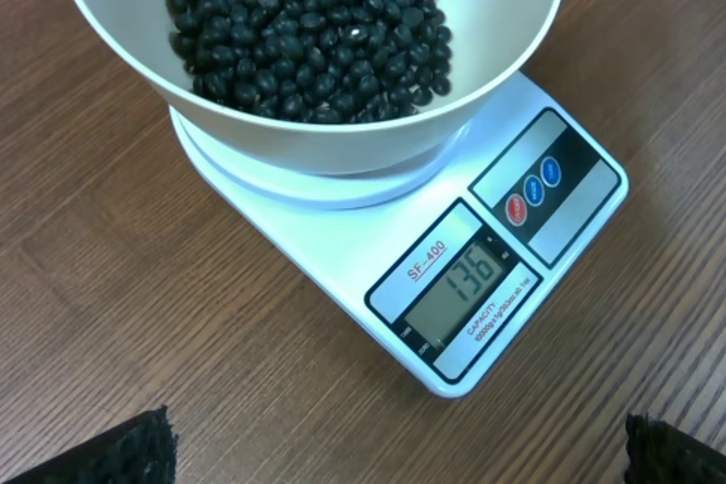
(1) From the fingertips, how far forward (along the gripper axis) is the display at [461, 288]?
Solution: 124 mm
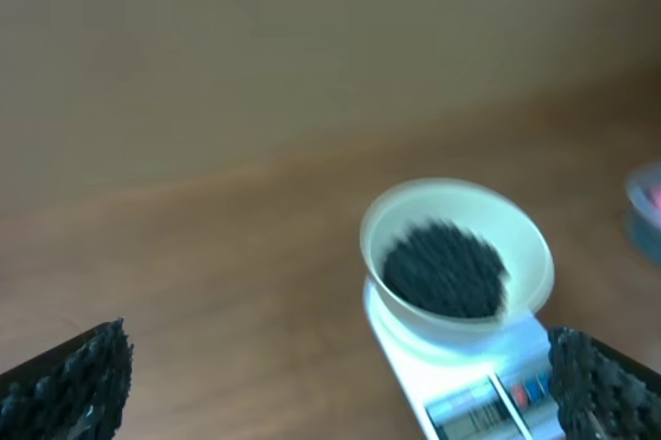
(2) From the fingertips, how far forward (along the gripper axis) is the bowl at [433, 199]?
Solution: 350 mm
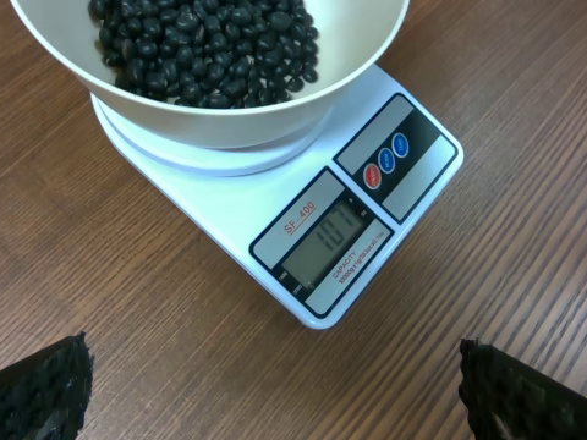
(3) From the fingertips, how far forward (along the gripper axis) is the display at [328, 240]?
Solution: 124 mm
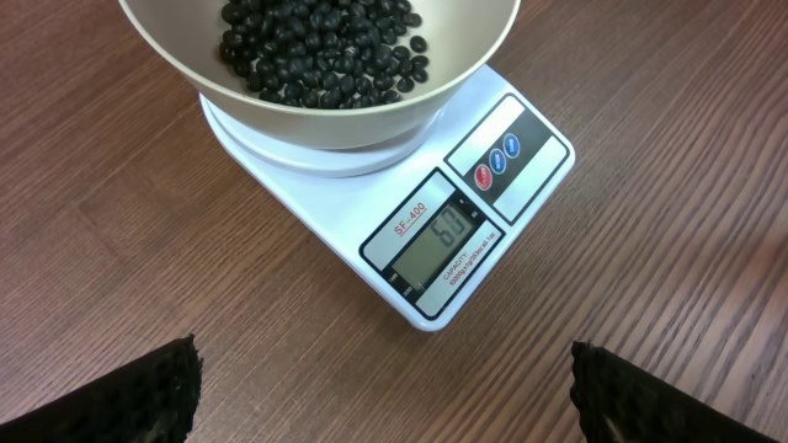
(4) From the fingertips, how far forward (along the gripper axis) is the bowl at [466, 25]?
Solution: 163 mm
